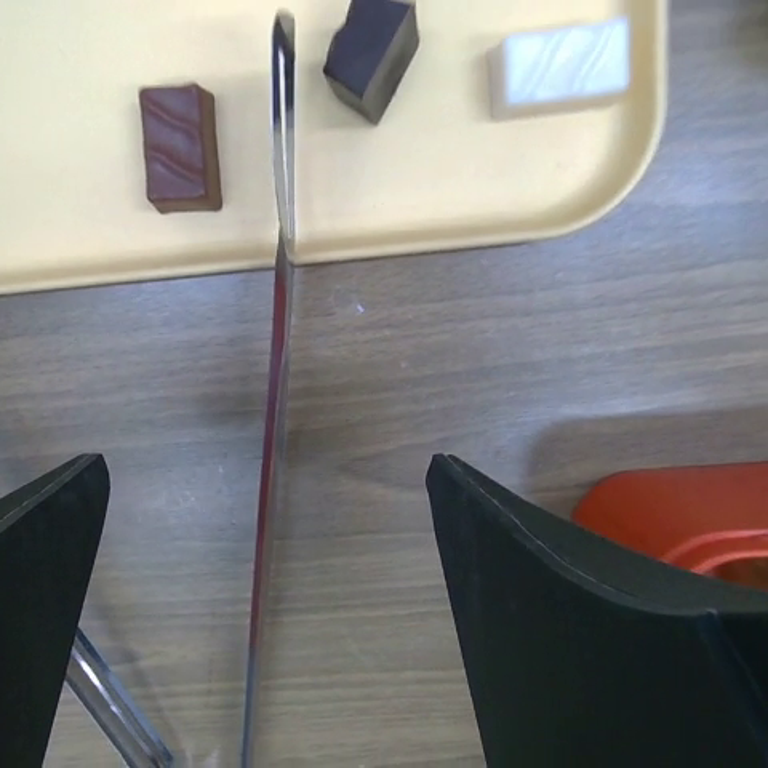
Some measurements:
> Estimate how far the brown chocolate @ [180, 116] sits to the left or right of the gripper tips. Measure in mm. Reply in plain English.
The lateral shift required before the jaws line up with the brown chocolate @ [180, 116] is 26 mm left.
> Please estimate the fingertips' distance from the yellow tray @ [5, 188]. Measure in mm. Reply in plain English.
Distance from the fingertips to the yellow tray @ [5, 188]: 133 mm.
> Robot, how far forward along the approach axis is the brown chocolate @ [180, 116] from your fingertips (mm)? Reply in plain English.
Only counting the approach direction, the brown chocolate @ [180, 116] is forward of the fingertip plane by 94 mm.
